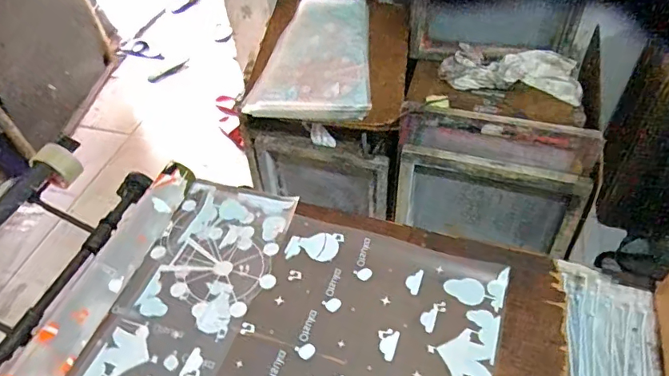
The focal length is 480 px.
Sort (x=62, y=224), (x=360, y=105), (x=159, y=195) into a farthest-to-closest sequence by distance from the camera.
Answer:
(x=62, y=224) > (x=360, y=105) > (x=159, y=195)

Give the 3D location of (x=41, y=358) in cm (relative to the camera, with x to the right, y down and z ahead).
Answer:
(-42.4, 24.6, 68.1)

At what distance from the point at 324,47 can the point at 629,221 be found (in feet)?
4.01

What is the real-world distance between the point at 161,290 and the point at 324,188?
31.11 inches

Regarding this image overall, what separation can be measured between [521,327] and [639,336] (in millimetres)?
175

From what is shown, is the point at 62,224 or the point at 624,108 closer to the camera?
the point at 624,108

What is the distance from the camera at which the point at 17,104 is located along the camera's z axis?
2175 mm

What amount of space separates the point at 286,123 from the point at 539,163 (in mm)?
697

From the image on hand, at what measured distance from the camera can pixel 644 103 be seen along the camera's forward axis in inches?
67.07

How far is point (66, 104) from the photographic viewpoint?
7.985 feet

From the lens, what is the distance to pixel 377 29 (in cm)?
158.4

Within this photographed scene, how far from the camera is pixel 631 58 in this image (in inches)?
66.45

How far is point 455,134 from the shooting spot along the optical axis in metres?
1.26

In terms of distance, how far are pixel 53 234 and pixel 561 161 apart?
1895 millimetres

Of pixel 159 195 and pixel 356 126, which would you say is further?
pixel 356 126

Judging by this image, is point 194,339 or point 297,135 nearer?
point 194,339

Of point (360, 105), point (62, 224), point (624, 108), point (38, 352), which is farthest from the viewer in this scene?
point (62, 224)

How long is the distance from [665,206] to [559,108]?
1.981ft

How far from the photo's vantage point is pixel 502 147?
122.7 centimetres

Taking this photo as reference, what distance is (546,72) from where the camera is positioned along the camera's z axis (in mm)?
1431

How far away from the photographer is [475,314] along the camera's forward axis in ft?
2.46

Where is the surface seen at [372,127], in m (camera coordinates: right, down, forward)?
(0.105, -0.167, 1.316)

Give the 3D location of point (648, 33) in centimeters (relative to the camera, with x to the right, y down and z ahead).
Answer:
(104.9, -51.6, 162.0)
